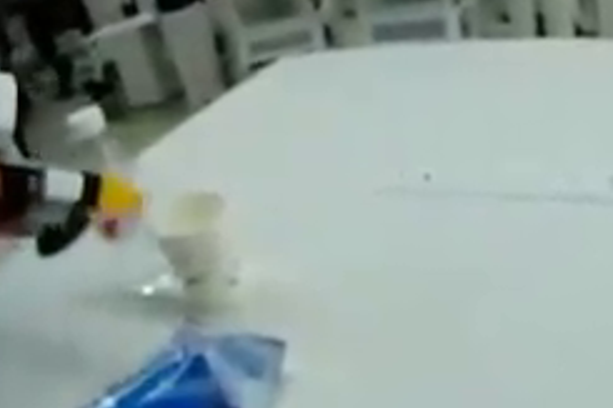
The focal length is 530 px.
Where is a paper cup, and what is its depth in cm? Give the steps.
Pixel: (188, 221)
Endpoints: (166, 258), (230, 245)
Size in pixels = √((230 - 166)² + (258 - 245)²) = 65 px
Physical size ≈ 5.1 cm
Depth = focal length × physical size / size in pixels = 530 × 5.1 / 65 = 41.6 cm
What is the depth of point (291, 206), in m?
0.557
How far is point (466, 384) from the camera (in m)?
0.307
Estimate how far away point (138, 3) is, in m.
4.448
